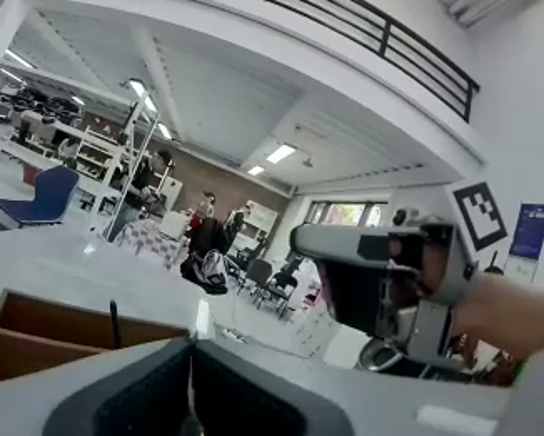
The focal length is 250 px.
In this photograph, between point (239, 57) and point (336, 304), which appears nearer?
point (336, 304)

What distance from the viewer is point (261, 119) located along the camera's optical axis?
13.217 feet

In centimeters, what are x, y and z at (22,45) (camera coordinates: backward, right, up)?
(-296.2, -495.7, 385.5)

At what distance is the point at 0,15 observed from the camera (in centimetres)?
121.4

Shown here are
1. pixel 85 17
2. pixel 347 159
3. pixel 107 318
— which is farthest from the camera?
pixel 347 159

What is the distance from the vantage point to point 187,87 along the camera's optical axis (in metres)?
3.610

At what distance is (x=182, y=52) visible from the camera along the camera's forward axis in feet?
8.866

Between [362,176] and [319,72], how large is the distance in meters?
2.957

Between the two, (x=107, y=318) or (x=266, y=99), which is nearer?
(x=107, y=318)

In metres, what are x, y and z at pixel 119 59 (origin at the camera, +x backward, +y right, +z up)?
(-3.234, -2.356, 2.717)

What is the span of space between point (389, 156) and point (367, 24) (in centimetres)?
176.3

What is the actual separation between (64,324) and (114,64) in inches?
196.95

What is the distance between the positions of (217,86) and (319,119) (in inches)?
58.94

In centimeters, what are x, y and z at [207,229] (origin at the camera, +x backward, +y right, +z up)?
(-323.2, -82.8, -15.6)

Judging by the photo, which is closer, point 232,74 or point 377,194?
point 232,74

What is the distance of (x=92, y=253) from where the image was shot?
688mm

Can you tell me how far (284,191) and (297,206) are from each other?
18.20 inches

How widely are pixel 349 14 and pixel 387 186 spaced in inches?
98.17

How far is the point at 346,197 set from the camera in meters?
5.418

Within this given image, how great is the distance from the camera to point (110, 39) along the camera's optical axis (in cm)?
269.2

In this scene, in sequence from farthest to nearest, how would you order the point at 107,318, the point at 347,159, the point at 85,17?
the point at 347,159
the point at 85,17
the point at 107,318

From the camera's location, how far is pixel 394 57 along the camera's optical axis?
8.382 ft

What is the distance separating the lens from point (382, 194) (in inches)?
167.12
